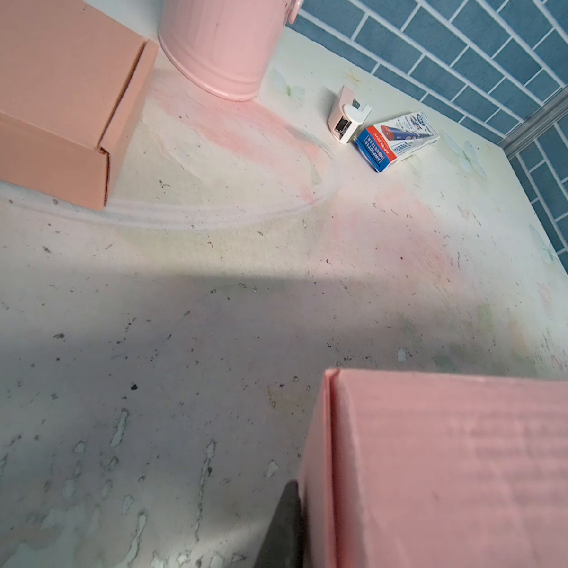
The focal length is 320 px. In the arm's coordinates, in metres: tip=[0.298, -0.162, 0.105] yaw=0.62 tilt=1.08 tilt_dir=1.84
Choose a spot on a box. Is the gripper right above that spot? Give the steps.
Box: at (11, 85)
Going straight down, the gripper lands at: (211, 499)
Gap right in the image ≈ -0.130 m
Gap up in the image ≈ 0.158 m
Image right, in the arm's axes = (cos(yaw), sin(yaw)) = (cos(0.62), sin(0.62)) = (0.814, 0.581)
Image up, in the arm's axes = (-sin(yaw), cos(yaw)) = (-0.581, 0.814)
Move = gap right · image right + gap up · image up = -0.130 · (0.814, 0.581) + 0.158 · (-0.581, 0.814) = (-0.198, 0.053) m
Target = tip + move = (0.298, -0.162) + (-0.198, 0.053) = (0.100, -0.109) m
Length of the move = √((-0.198)² + 0.053²) = 0.205 m
Lined up (within 0.02 m)? 0.205 ≥ 0.02, so no
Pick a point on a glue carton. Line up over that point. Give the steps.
Glue carton: at (392, 138)
Going straight down, the gripper lands at: (211, 499)
Gap right in the image ≈ 0.165 m
Gap up in the image ≈ 0.370 m
Image right, in the arm's axes = (cos(yaw), sin(yaw)) = (cos(0.62), sin(0.62)) = (0.814, 0.581)
Image up, in the arm's axes = (-sin(yaw), cos(yaw)) = (-0.581, 0.814)
Move = gap right · image right + gap up · image up = 0.165 · (0.814, 0.581) + 0.370 · (-0.581, 0.814) = (-0.081, 0.397) m
Target = tip + move = (0.298, -0.162) + (-0.081, 0.397) = (0.217, 0.235) m
Length of the move = √((-0.081)² + 0.397²) = 0.405 m
Lined up before the move (within 0.02 m)? 0.405 ≥ 0.02, so no
